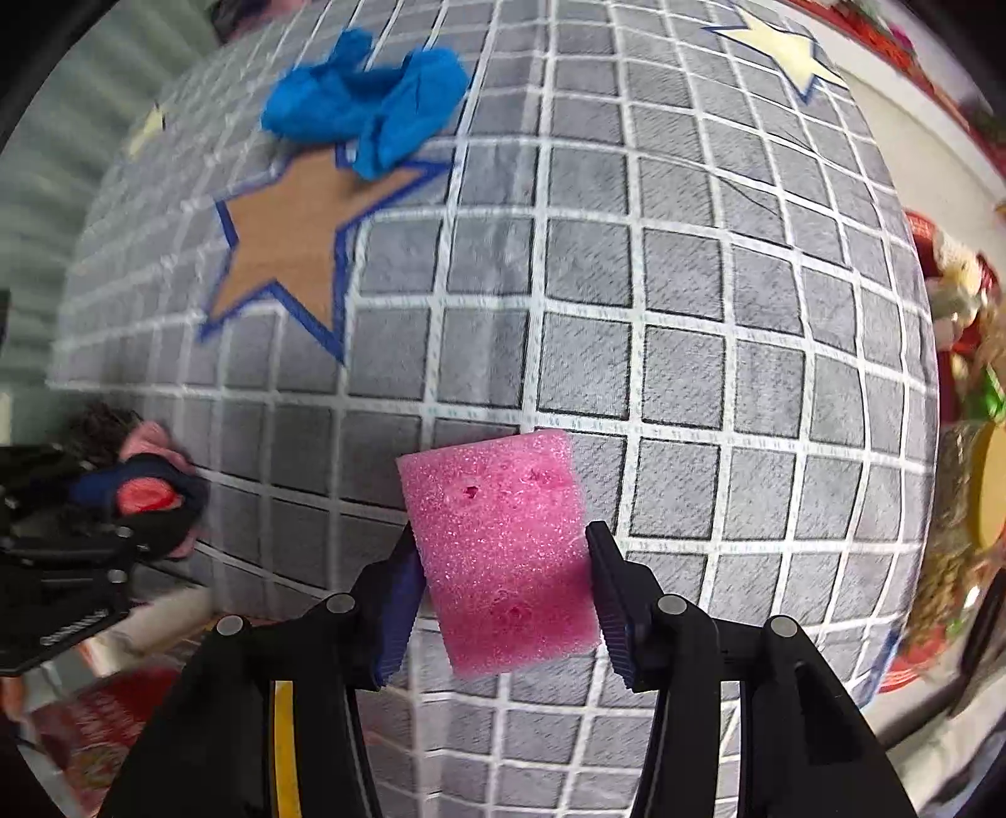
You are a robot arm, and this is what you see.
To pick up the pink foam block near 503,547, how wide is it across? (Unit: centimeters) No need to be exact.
5 cm
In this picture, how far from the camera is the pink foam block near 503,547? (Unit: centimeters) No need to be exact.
10 cm
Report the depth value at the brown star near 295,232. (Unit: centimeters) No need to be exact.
15 cm
